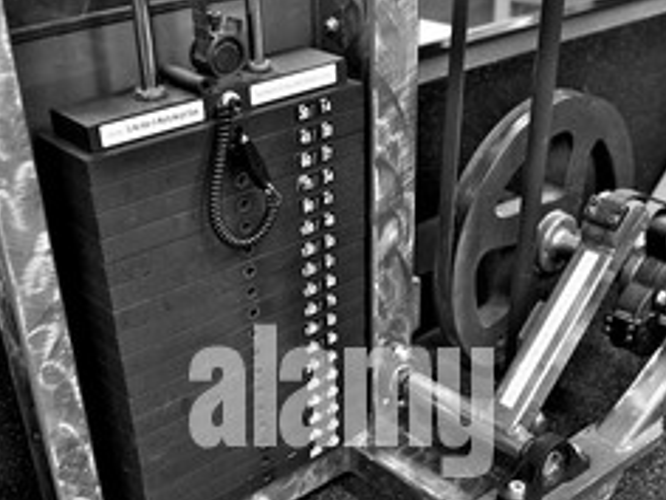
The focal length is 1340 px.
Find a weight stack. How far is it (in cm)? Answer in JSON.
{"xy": [207, 298], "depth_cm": 134.4}
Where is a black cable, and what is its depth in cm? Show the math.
Location: (218, 182)
Opposite edges: (227, 103), (249, 252)
Apparent span = sqrt((249 - 227)^2 + (252 - 103)^2) = 151 px
Physical span ≈ 14.2 cm
Distance from the camera = focal length * physical span / apparent span = 1340 * 14.2 / 151 = 126.0 cm
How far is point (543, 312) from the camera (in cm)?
160.3
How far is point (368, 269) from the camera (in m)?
1.505
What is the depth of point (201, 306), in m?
1.344
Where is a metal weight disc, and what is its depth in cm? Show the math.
Location: (500, 201)
Opposite edges: (444, 329), (596, 97)
Apparent span = sqrt((596 - 444)^2 + (329 - 97)^2) = 277 px
Physical span ≈ 33.3 cm
Distance from the camera = focal length * physical span / apparent span = 1340 * 33.3 / 277 = 161.1 cm
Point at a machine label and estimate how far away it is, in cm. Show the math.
Location: (150, 122)
Opposite edges: (100, 139), (204, 108)
Apparent span = sqrt((204 - 100)^2 + (139 - 108)^2) = 109 px
Physical span ≈ 9.8 cm
Distance from the camera = focal length * physical span / apparent span = 1340 * 9.8 / 109 = 120.5 cm
